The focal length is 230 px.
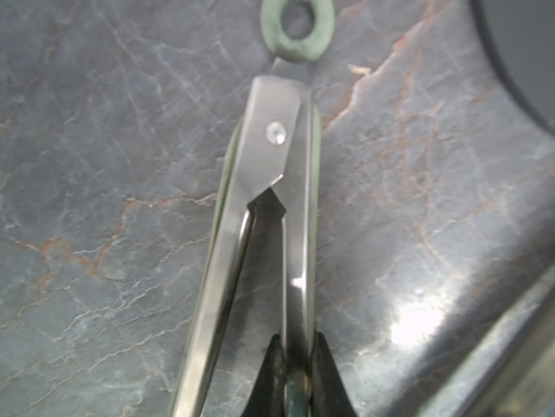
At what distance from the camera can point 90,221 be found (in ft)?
0.357

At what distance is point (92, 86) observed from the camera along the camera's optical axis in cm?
9.9

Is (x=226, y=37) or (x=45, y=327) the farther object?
(x=45, y=327)

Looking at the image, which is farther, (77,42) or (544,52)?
(77,42)

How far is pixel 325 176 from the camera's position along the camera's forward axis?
0.084 metres

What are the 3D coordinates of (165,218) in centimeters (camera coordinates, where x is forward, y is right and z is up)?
(10.1, -4.6, -0.4)

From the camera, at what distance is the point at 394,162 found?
79mm

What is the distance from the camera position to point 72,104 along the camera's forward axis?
10.2 centimetres

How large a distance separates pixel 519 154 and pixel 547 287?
45mm

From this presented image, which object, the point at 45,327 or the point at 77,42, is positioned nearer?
the point at 77,42

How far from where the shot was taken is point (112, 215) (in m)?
0.106

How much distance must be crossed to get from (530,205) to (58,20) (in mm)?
184

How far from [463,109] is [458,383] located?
0.096 meters

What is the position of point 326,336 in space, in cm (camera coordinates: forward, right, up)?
(9.3, 2.0, -4.9)

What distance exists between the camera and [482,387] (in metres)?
0.080

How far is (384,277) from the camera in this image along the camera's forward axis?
85 millimetres

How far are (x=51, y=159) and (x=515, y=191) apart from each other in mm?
181

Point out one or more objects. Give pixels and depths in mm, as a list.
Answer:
- table (73, 180): 108 mm
